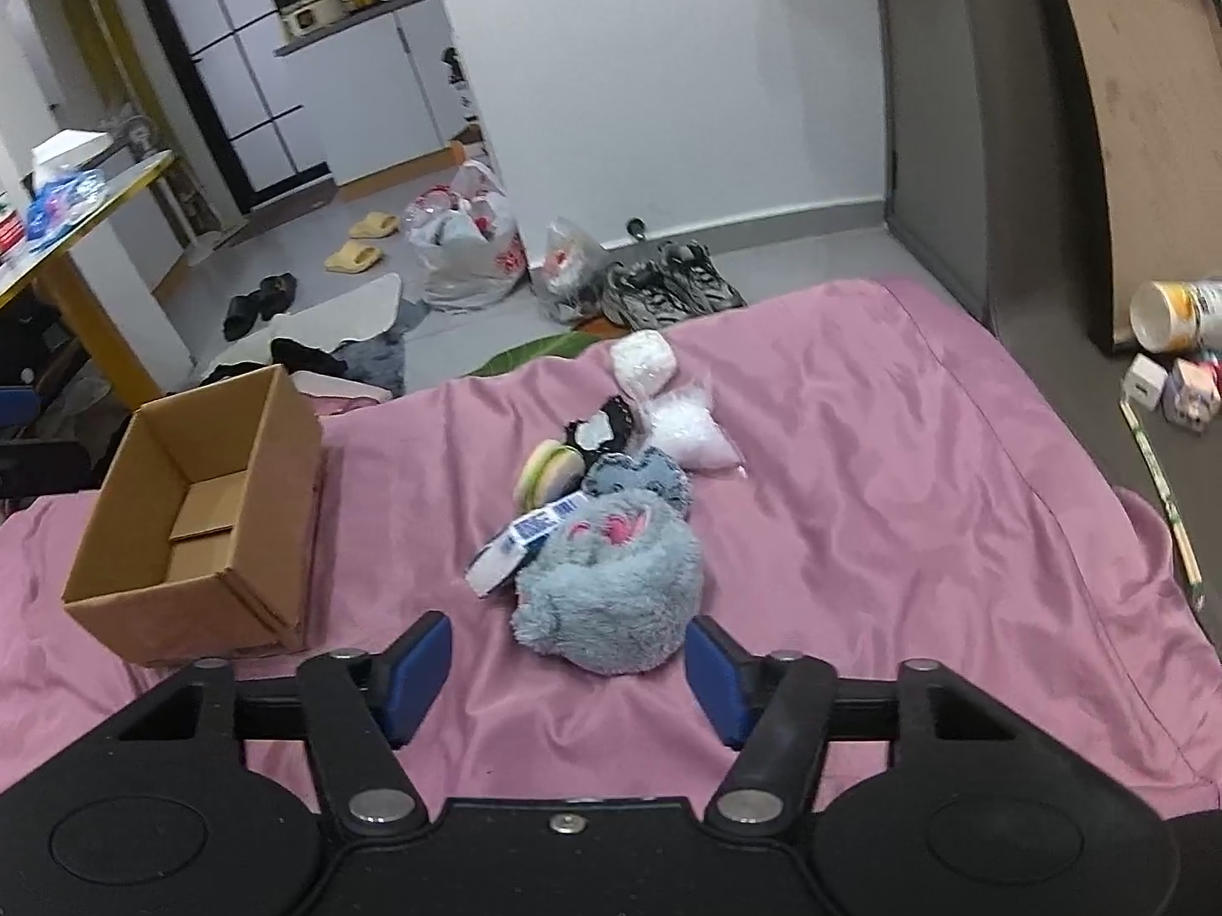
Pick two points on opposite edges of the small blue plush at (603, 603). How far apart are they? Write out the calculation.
True span ~ 9.3 cm
Endpoints: (562, 655), (677, 514)
Span in pixels = sqrt((677 - 562)**2 + (655 - 514)**2) = 182 px
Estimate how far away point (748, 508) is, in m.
0.370
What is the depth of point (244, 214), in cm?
271.8
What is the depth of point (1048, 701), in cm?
22.9
